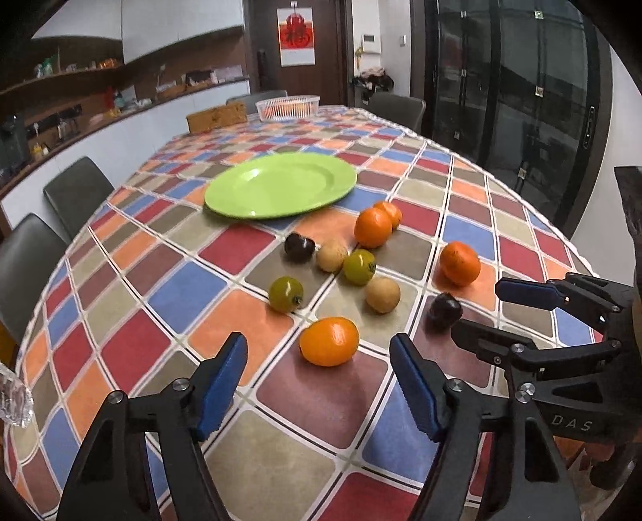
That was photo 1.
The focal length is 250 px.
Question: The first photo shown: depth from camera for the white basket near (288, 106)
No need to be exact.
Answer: 772 millimetres, roughly.

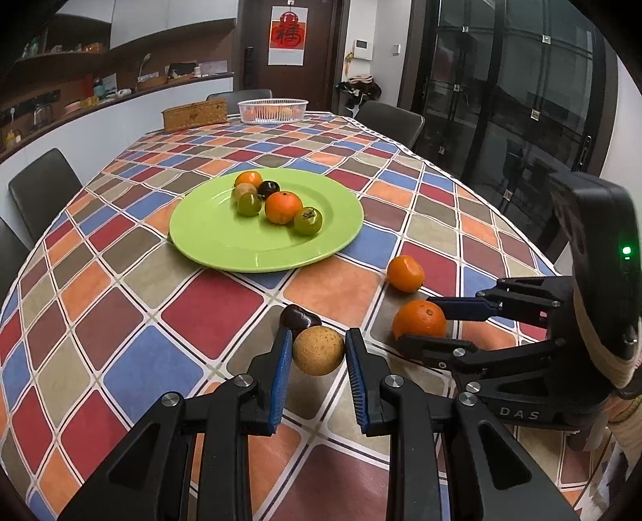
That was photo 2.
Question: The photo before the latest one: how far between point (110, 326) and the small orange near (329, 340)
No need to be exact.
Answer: approx 220 millimetres

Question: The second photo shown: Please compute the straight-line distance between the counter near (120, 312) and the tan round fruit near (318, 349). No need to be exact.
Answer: Close to 182 millimetres.

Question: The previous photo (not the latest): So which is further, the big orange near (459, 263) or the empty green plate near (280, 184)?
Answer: My answer is the empty green plate.

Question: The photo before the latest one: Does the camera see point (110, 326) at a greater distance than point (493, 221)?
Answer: no

